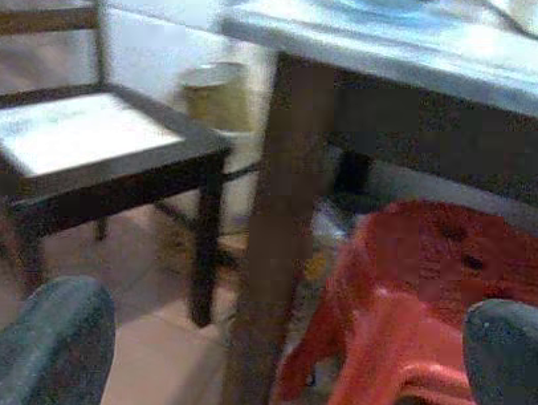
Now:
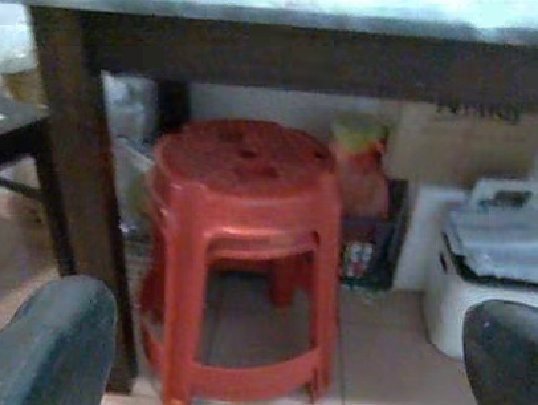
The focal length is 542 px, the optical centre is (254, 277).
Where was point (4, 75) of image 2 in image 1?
[186, 86]
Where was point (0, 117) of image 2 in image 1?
[177, 139]
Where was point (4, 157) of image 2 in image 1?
[172, 190]
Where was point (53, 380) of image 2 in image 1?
on the gripper
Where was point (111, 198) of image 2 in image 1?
[295, 283]
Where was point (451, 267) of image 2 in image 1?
out of view
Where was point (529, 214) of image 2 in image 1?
out of view
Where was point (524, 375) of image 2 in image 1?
on the gripper
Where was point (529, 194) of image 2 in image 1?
out of view
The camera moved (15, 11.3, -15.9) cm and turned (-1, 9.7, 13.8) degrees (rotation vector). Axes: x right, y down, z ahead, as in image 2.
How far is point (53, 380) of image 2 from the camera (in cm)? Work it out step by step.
Match in image 1: it moves with the camera, so can't triangulate
Depth by eye ≈ 7.1 cm
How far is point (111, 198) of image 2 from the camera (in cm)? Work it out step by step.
Match in image 1: (295, 283)
Lens distortion: small
Without the rotation = (295, 283) rotated by (1, -9.7, -13.8) degrees = (203, 275)
Shift in x = 203 − 111 = 92 px
Pixels from centre = 203 − 254 = -51 px
Depth = (focal length × move right − pixels from centre × move ahead) / shift = (542 × 15 − (-51) × (-15.9)) / 92 = (8130 − 810.9) / 92 = 7319.1 / 92 = 79.6 cm
